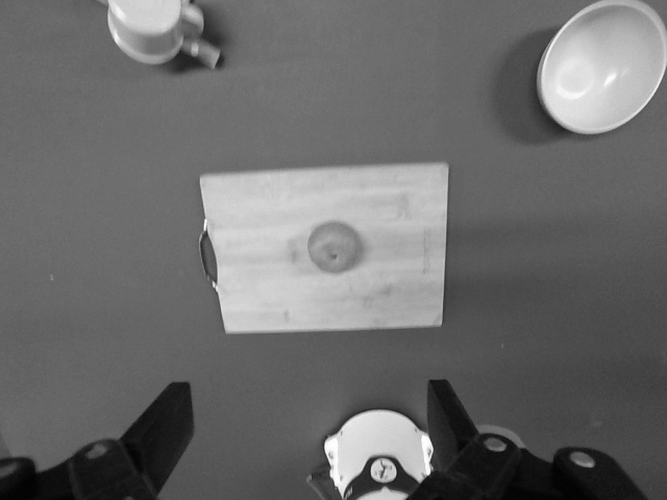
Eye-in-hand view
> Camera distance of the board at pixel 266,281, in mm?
587mm
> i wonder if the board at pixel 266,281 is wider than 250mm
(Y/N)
Y
